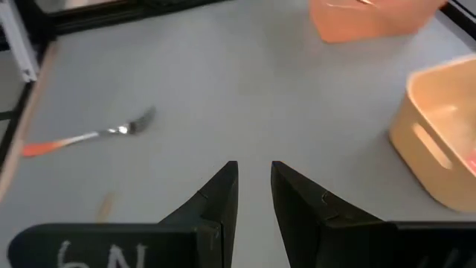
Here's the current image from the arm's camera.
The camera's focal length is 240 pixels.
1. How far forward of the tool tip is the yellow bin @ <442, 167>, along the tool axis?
I'd say 10.0 cm.
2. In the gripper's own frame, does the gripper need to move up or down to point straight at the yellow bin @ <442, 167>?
In the gripper's frame, pointing straight at the yellow bin @ <442, 167> requires the gripper to move down.
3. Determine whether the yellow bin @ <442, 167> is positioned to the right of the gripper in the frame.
Yes.
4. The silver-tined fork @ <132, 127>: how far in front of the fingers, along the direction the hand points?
Close to 23.2 cm.
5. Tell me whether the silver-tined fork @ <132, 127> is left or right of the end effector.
The silver-tined fork @ <132, 127>? left.
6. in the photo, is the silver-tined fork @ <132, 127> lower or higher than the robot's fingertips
The silver-tined fork @ <132, 127> is higher in the photo.
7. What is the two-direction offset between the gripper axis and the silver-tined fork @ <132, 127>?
The gripper should go 16.0 cm left and 6.0 cm down.
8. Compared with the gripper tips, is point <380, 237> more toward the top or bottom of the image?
Point <380, 237> is nearer the bottom of the image than the gripper tips.
